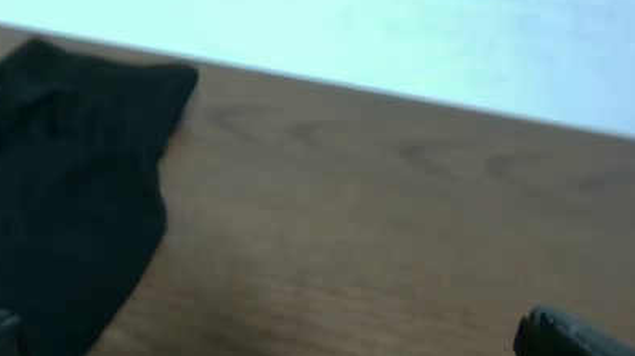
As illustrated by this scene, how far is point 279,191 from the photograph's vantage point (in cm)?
46.2

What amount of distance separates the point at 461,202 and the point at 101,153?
0.329m

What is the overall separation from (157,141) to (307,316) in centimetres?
20.3

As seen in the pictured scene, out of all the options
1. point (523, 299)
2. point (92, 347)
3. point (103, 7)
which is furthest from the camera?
point (103, 7)

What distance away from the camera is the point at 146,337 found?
0.336 m

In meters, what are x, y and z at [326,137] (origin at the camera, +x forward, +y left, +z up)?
(0.532, -0.008, 0.042)

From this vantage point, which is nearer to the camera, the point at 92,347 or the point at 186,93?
the point at 92,347

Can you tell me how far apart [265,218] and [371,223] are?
0.307 ft

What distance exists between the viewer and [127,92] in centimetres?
48.8

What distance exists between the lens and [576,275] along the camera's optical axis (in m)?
0.474

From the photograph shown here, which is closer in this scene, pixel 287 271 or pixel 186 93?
pixel 287 271

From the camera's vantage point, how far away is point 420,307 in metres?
0.408

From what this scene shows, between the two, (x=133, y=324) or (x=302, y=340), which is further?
(x=302, y=340)

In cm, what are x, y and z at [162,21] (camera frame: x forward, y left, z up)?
(55.1, 17.0, 17.1)

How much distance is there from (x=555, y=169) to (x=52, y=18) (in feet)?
1.889

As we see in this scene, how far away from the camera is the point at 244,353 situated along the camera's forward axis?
0.346m

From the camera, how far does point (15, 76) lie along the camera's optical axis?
0.463 m

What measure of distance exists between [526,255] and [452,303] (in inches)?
4.03

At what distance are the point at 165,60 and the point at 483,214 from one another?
0.369 metres

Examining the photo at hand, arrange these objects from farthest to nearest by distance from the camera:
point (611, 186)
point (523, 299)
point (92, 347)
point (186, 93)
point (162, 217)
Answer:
1. point (611, 186)
2. point (186, 93)
3. point (523, 299)
4. point (162, 217)
5. point (92, 347)

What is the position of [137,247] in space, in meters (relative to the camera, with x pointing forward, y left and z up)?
(0.376, 0.133, -0.051)

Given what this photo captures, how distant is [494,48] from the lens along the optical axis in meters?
0.580

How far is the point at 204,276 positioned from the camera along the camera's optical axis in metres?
0.380
